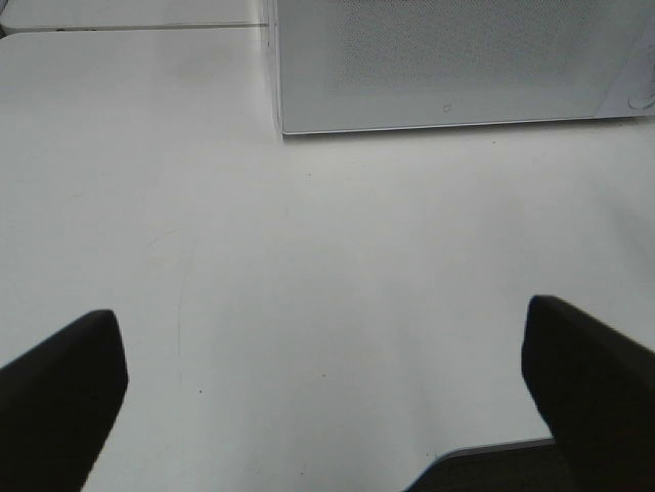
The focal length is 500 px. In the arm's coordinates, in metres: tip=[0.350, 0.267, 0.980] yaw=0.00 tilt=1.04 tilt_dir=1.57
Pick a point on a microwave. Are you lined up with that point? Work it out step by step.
Microwave: at (358, 66)
Where the gripper would land if lowered vertically: below the image
Offset right in the image ≈ 0.039 m
Offset up in the image ≈ 0.373 m
Image right, in the arm's axes = (cos(yaw), sin(yaw)) = (cos(0.00), sin(0.00)) = (1.000, 0.000)
Image up, in the arm's axes = (-sin(yaw), cos(yaw)) = (0.000, 1.000)
Move = offset right × image right + offset up × image up = 0.039 × (1.000, 0.000) + 0.373 × (0.000, 1.000) = (0.039, 0.373) m
Goal = tip + move = (0.350, 0.267) + (0.039, 0.373) = (0.389, 0.640) m
Length of the move = √(0.039² + 0.373²) = 0.375 m
Lined up (within 0.02 m)? 0.375 ≥ 0.02, so no
